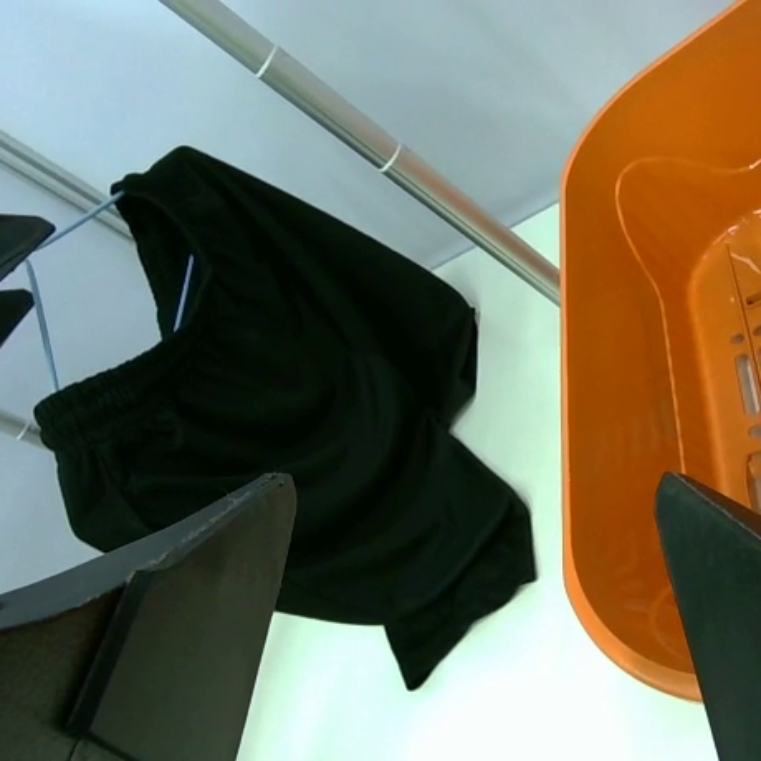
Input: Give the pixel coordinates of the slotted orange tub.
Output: column 639, row 330
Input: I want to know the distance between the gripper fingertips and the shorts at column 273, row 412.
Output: 43.3 cm.
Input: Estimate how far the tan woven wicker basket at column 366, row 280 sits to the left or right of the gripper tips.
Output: I'd need a view that shows the tan woven wicker basket, and this one doesn't.
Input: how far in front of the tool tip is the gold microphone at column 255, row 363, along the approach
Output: I can't spot any gold microphone.
